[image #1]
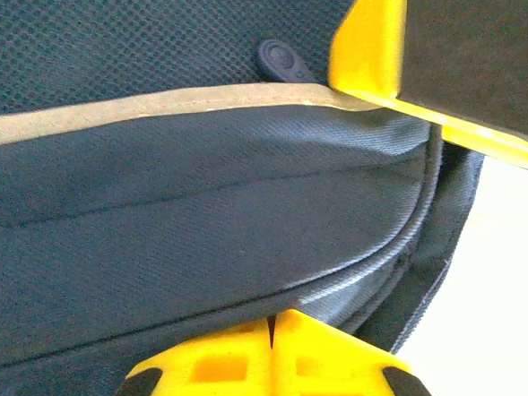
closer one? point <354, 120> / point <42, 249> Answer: Point <42, 249>
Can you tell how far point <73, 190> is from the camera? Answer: 87 millimeters
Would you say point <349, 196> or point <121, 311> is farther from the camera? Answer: Point <349, 196>
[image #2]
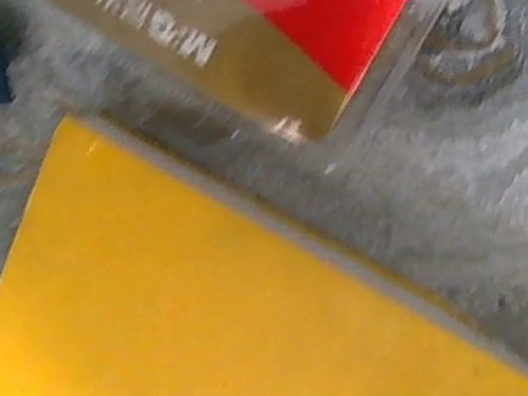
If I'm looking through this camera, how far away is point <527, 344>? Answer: 144 millimeters
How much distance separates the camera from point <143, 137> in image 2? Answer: 144 millimeters
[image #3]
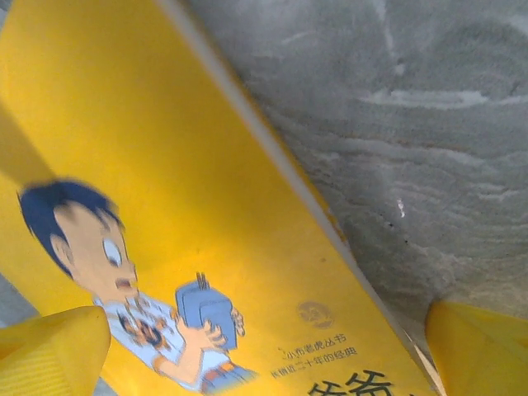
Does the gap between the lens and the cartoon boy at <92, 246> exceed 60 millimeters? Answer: Yep
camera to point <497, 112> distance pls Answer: 66 millimeters
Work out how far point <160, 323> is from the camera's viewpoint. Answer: 115 millimeters
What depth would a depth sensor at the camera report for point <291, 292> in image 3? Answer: 88 millimeters
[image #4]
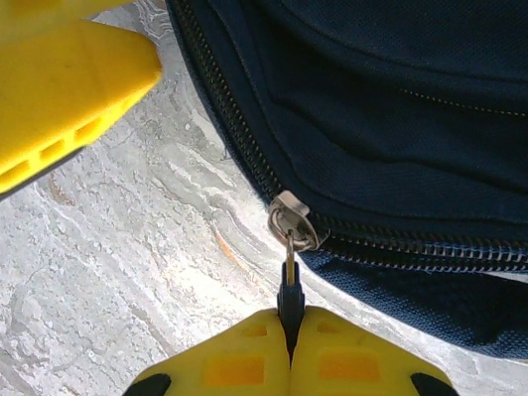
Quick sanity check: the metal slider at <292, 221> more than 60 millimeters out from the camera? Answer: Yep
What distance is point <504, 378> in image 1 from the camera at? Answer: 238 millimeters
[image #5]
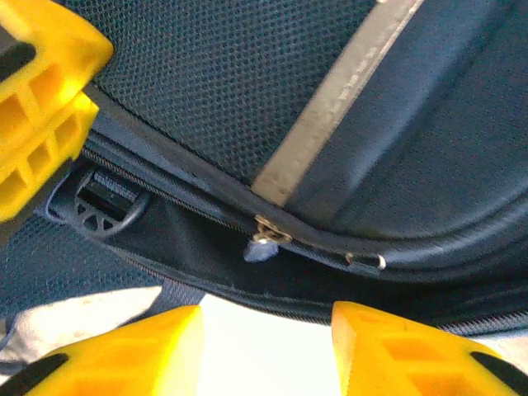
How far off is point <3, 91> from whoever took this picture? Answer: 67 millimeters
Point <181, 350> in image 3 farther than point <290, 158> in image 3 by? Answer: 33 millimeters
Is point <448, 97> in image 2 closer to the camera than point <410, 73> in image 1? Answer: Nope
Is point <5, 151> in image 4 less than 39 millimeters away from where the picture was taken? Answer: Nope
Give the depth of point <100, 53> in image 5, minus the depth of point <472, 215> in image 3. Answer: 21 millimeters
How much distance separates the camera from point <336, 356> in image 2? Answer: 135 millimeters
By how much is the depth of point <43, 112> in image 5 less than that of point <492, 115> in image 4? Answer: 47 millimeters
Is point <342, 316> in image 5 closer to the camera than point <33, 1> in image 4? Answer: Nope
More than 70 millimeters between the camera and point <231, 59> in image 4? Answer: Yep
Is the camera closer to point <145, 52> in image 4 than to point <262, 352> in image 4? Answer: Nope
